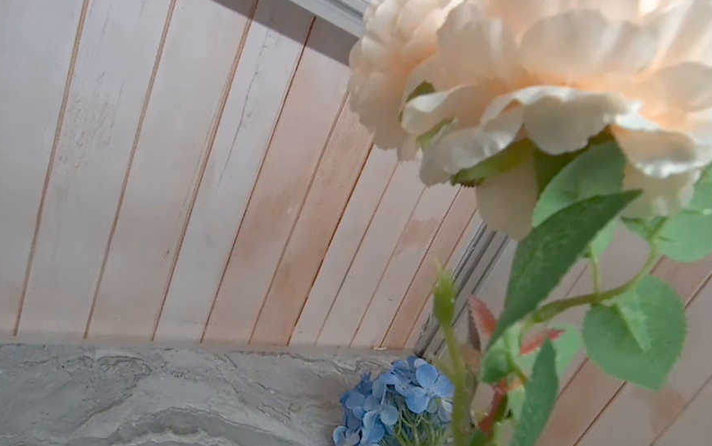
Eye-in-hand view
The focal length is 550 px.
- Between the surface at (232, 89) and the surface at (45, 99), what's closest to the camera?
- Between the surface at (232, 89) and the surface at (45, 99), the one closer to the camera is the surface at (45, 99).
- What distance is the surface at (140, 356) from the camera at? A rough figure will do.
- The camera depth at the surface at (140, 356) is 556 millimetres.
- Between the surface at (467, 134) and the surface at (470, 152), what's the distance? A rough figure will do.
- The 3D distance between the surface at (467, 134) and the surface at (470, 152) comes to 6 millimetres.
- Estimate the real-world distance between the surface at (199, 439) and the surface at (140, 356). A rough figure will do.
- The actual distance between the surface at (199, 439) and the surface at (140, 356) is close to 118 millimetres.
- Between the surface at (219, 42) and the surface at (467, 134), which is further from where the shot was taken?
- Given the surface at (467, 134) and the surface at (219, 42), the farther one from the lens is the surface at (219, 42).
